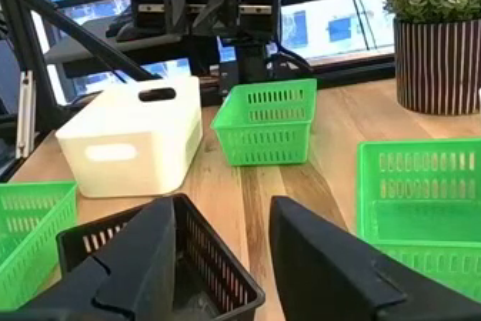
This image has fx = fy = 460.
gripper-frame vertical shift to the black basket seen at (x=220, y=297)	Down by 16.7 cm
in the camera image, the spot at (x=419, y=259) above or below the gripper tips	Below
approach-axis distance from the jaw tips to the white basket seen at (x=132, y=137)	34.2 cm
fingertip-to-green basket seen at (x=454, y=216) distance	35.2 cm
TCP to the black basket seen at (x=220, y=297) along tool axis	17.3 cm
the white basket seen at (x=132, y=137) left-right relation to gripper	Left
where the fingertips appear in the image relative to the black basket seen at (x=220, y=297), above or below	Above
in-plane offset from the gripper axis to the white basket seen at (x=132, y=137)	Left by 5.9 cm, then down by 10.8 cm
